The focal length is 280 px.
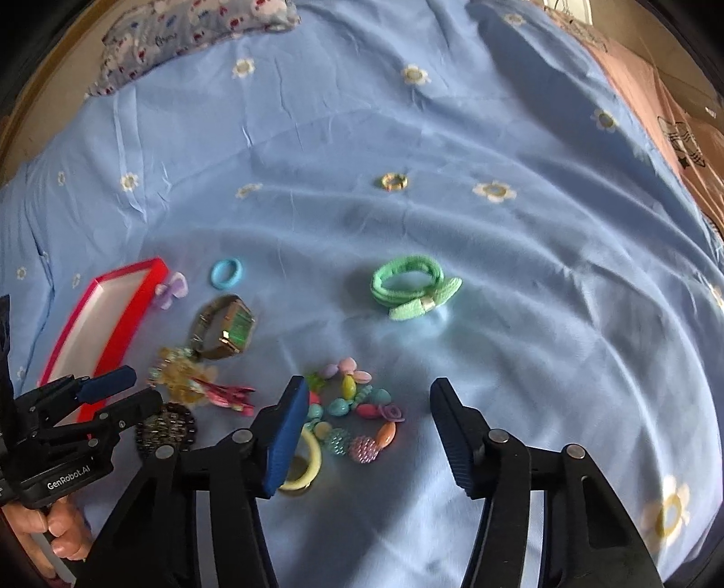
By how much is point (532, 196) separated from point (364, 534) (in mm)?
303

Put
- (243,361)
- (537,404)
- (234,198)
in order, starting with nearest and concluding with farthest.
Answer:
(537,404) → (243,361) → (234,198)

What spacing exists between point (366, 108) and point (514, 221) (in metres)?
0.314

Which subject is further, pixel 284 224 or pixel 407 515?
pixel 284 224

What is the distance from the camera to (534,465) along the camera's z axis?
6.2 cm

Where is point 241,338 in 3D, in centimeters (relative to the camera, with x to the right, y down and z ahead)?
(-9.0, 2.0, 18.5)

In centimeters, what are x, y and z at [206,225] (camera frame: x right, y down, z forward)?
(-21.2, -11.1, 31.0)

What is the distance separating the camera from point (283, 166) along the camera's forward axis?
36.3 centimetres

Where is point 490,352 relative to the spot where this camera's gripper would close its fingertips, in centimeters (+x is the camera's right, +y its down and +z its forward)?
(6.6, -1.4, 1.0)

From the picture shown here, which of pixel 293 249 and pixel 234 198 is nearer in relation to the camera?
pixel 293 249

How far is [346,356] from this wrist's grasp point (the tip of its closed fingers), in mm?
35

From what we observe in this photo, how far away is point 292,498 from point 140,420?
113mm

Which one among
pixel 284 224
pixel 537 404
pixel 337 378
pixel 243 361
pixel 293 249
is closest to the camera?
pixel 537 404

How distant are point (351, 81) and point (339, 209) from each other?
0.300 metres

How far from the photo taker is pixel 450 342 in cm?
15.1

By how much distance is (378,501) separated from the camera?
9.9 cm

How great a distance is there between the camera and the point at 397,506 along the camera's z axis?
9.5cm

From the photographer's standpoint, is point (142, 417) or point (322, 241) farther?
point (322, 241)

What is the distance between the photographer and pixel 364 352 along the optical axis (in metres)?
0.159

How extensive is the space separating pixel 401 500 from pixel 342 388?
0.212 feet

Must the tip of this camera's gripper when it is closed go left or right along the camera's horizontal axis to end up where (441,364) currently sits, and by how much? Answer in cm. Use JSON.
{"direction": "right", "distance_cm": 3.8}

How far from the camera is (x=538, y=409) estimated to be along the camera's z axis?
0.111 metres

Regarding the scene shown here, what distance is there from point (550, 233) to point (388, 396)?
0.590 ft

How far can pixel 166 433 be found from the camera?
0.467 feet

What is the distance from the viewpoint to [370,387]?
0.141 meters

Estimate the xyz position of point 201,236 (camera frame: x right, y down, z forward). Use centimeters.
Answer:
(-20.2, -9.0, 28.8)

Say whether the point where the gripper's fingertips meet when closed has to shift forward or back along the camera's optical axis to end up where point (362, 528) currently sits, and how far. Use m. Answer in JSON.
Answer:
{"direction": "back", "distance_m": 0.038}
